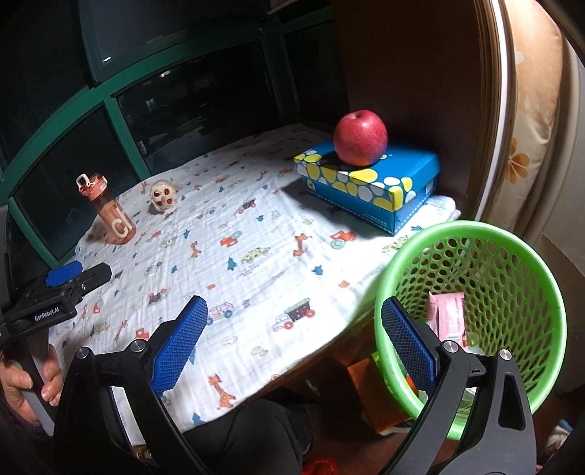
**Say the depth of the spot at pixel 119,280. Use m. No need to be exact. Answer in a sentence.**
The spot at pixel 119,280 sits about 0.40m away.

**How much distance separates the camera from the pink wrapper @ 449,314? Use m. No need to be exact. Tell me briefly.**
Depth: 0.28m.

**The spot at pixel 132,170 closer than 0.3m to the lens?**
No.

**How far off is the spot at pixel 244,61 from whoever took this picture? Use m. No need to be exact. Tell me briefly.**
About 0.64m.

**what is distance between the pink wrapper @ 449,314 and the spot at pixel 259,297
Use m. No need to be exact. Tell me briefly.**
Looks like 0.30m.

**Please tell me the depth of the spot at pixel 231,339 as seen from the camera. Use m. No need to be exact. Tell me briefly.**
Roughly 0.26m.

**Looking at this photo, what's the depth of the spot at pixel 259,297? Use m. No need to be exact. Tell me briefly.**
Roughly 0.30m from the viewpoint.

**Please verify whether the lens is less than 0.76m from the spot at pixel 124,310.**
Yes.

